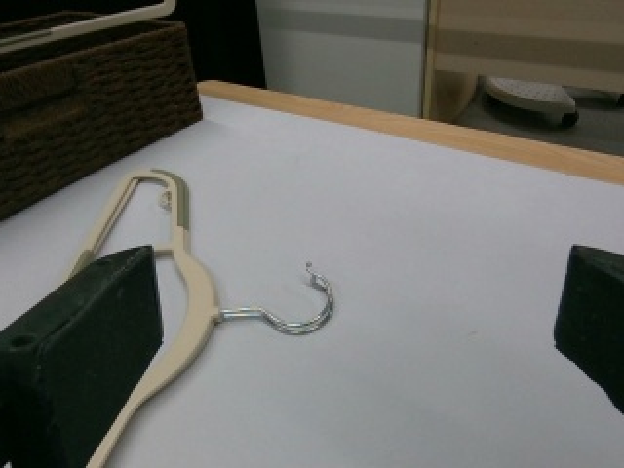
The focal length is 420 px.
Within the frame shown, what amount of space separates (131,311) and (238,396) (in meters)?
0.185

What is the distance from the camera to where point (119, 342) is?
7.7 cm

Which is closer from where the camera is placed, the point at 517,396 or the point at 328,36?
the point at 517,396

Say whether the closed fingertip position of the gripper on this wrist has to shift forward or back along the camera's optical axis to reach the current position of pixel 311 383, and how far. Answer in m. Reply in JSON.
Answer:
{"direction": "forward", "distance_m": 0.138}

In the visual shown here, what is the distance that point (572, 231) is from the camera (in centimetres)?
32.9

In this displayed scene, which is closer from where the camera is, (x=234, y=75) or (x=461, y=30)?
(x=461, y=30)

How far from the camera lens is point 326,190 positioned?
40.8 cm

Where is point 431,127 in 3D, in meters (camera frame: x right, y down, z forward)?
(0.150, -0.132, 0.525)

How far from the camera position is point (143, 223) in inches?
15.48

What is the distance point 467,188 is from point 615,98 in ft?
6.321

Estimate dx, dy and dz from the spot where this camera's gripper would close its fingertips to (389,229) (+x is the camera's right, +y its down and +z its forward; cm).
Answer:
(5.4, -1.3, 24.2)

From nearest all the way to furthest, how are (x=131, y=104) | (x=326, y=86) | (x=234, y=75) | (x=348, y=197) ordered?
(x=348, y=197) → (x=131, y=104) → (x=234, y=75) → (x=326, y=86)

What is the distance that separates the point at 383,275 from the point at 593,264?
232 millimetres

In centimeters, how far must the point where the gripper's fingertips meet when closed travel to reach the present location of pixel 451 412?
16.0

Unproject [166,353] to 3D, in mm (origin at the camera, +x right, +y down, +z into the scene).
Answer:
(-92, 76, 268)

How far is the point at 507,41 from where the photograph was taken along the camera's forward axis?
1.288m

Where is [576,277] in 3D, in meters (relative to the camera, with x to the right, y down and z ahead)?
(0.055, 0.009, 0.086)

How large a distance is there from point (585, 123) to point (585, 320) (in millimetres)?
1961

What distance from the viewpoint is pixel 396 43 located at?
57.17 inches

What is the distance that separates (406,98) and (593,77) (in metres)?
0.581

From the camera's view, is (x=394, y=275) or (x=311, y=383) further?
(x=394, y=275)

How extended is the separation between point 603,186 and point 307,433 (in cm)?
33.4

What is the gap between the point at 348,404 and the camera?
0.237 m

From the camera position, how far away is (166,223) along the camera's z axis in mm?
391

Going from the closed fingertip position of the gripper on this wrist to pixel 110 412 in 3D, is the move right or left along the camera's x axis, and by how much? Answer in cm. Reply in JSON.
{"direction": "left", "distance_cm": 4.6}

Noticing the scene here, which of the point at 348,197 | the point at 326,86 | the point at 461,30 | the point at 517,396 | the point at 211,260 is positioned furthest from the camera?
the point at 326,86

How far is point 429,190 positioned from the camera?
392 mm
